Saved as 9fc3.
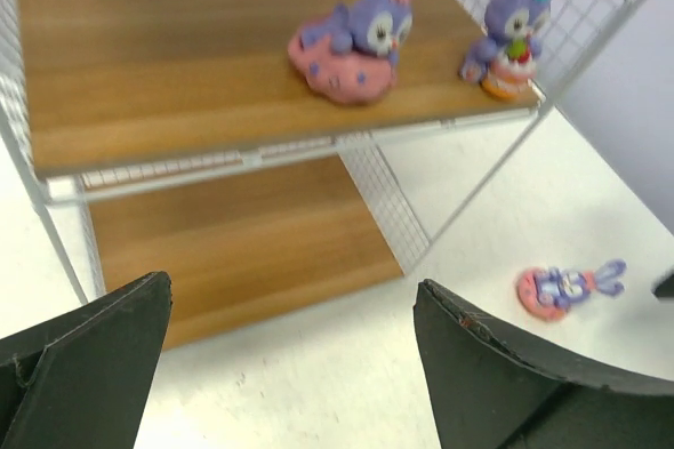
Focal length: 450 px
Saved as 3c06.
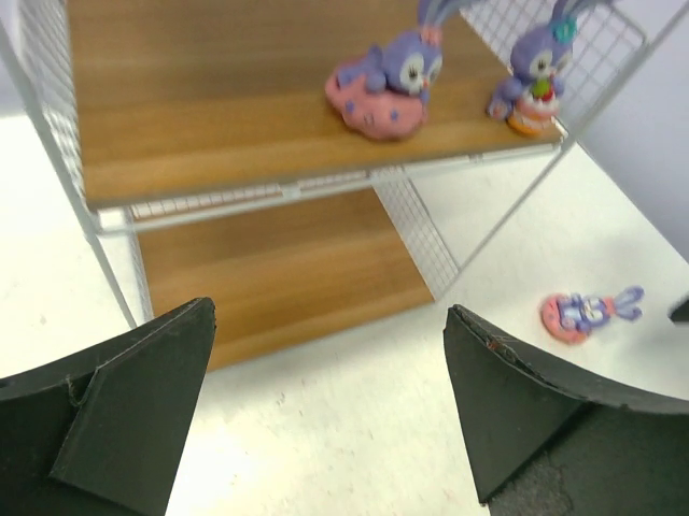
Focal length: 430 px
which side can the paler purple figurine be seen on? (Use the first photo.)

Right.

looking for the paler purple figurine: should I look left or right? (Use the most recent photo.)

Right.

